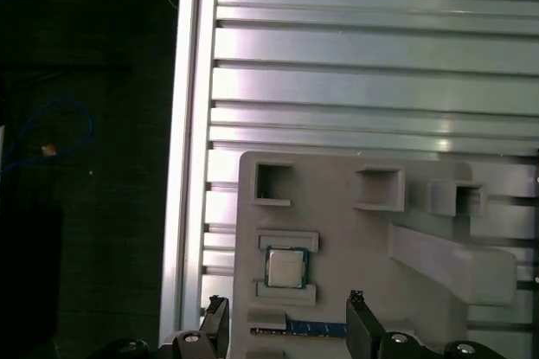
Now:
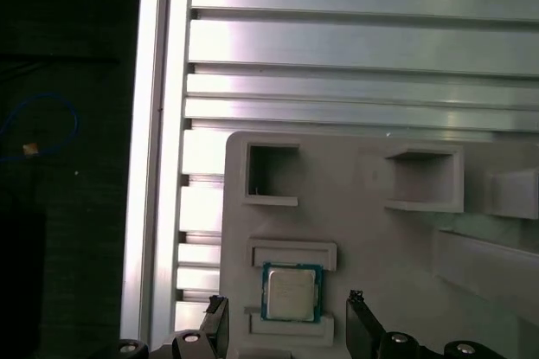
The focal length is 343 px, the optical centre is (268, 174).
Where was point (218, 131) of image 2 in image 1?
[234, 151]
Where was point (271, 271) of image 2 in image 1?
[271, 252]
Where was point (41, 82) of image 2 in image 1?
[59, 88]
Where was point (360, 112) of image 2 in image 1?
[338, 137]
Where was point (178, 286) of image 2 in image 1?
[204, 264]
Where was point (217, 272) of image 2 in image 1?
[233, 253]
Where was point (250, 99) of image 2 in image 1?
[258, 127]
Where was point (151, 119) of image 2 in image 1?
[184, 141]
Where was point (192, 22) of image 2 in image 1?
[214, 69]
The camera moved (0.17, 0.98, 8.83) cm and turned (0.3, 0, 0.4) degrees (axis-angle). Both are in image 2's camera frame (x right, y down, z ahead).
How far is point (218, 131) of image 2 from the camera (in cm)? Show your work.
In image 1: (234, 151)
Lens distortion: small
With the camera's turn undone = (234, 151) rotated by (-0.3, 0, -0.4) degrees = (234, 153)
Shift in y = 153 − 131 = 22 px
Pixels from centre = 153 − 174 = -21 px
Depth = (focal length × move down − pixels from centre × move ahead) / shift = (343 × 0.98 − (-21) × 8.83) / 22 = (336.14 − (-185.43)) / 22 = 521.57 / 22 = 23.7 cm
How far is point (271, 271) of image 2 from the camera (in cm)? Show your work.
In image 1: (271, 252)
Lens distortion: small
With the camera's turn undone = (271, 252) rotated by (-0.3, 0, -0.4) degrees = (272, 254)
Shift in y = 254 − 271 = -17 px
Pixels from centre = 254 − 174 = 80 px
Depth = (focal length × move down − pixels from centre × move ahead) / shift = (343 × 0.98 − 80 × 8.83) / (-17) = (336.14 − 706.4) / (-17) = -370.26 / (-17) = 21.8 cm
